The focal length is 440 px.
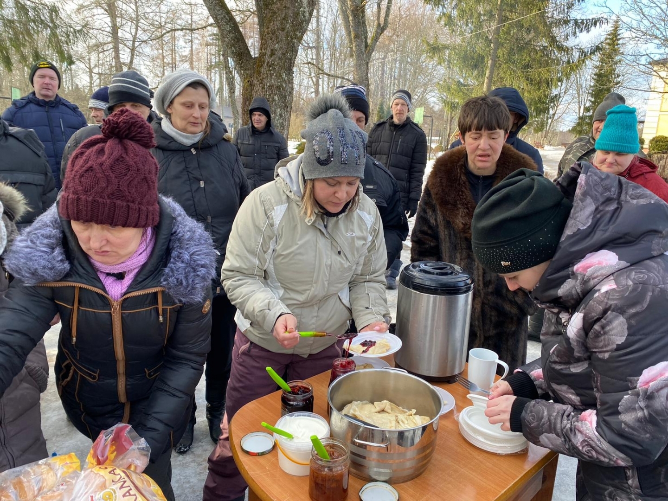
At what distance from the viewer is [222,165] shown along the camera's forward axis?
9.22 ft

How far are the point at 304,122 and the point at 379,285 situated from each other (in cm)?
86

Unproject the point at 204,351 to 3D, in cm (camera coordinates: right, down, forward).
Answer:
(-50, 39, 170)

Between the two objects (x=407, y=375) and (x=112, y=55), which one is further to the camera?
(x=112, y=55)

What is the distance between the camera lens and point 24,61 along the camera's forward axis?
21.9 ft

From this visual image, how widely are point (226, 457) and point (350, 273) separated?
95 centimetres

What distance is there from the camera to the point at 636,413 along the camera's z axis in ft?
3.38

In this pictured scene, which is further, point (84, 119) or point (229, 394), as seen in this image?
point (84, 119)

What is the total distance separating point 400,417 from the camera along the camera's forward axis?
4.59 feet

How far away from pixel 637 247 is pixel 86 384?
179 centimetres

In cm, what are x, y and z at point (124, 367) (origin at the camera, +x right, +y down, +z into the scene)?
(-75, 42, 158)

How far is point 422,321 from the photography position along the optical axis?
1776mm

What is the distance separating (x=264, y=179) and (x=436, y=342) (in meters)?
4.56

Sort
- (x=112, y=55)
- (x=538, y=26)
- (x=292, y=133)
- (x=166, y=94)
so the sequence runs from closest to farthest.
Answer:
(x=166, y=94) → (x=538, y=26) → (x=112, y=55) → (x=292, y=133)

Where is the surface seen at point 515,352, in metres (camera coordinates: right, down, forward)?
(1.01, 0.57, 2.46)

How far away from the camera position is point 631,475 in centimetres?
119

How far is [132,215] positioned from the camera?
4.57 feet

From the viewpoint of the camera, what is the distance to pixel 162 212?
1.57m

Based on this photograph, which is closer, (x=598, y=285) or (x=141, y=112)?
(x=598, y=285)

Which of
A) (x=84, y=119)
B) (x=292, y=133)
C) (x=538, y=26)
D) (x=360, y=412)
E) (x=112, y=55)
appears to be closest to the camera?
(x=360, y=412)

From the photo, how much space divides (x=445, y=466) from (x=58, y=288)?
4.42 ft

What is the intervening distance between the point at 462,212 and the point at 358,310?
85cm

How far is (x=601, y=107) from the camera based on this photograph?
432 centimetres
